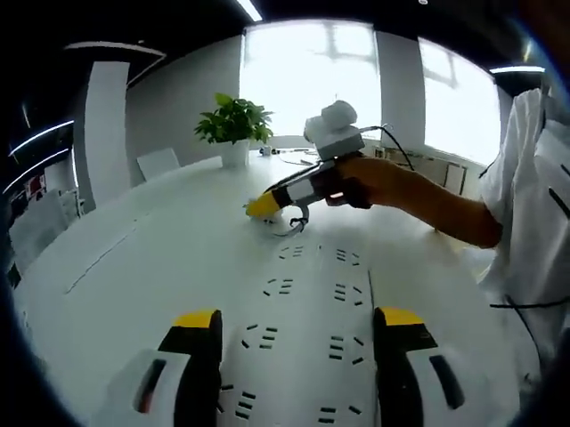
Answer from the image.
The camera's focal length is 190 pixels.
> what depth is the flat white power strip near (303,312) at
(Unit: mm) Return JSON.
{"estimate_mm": 116}
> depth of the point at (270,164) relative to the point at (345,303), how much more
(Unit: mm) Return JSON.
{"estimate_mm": 705}
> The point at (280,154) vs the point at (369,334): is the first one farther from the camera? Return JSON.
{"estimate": true}
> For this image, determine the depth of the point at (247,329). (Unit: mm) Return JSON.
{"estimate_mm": 106}
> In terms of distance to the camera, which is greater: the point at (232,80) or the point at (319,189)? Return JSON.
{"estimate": "point at (232,80)"}
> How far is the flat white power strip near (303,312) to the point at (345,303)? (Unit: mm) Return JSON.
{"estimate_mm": 31}
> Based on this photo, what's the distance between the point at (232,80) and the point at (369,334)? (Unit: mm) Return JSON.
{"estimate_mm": 2693}
